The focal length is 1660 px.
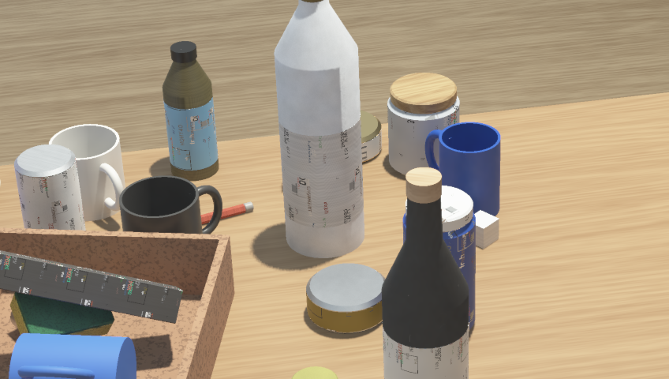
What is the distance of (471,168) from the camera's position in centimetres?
183.2

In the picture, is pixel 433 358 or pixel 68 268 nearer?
pixel 433 358

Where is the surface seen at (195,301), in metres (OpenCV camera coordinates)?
(-0.147, 0.118, 1.760)

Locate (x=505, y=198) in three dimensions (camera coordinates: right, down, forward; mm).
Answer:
(197, 10, 1913)

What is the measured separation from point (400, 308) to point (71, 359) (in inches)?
13.12

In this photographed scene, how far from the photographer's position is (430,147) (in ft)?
6.26

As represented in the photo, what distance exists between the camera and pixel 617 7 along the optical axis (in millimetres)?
3989

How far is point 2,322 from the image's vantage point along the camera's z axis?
1.74 metres

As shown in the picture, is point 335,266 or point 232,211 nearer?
point 335,266

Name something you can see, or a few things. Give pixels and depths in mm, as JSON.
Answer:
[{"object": "block", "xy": [486, 229], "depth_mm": 1818}, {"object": "bottle", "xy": [425, 294], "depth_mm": 1412}]

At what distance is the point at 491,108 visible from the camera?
3.59 metres

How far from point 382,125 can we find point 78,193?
0.43 m

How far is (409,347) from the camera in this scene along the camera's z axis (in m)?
1.44

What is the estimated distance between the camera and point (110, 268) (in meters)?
1.76

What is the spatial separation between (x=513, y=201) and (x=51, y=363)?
608mm

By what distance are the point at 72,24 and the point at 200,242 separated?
7.836 ft

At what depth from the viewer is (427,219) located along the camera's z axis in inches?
54.78

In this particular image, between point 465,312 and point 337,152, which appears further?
point 337,152
